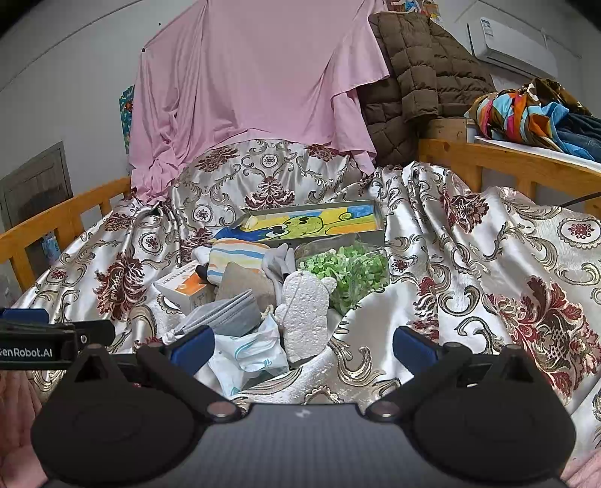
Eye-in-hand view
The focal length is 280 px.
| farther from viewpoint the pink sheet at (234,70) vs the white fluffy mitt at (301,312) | the pink sheet |
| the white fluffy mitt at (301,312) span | 9.9 cm |
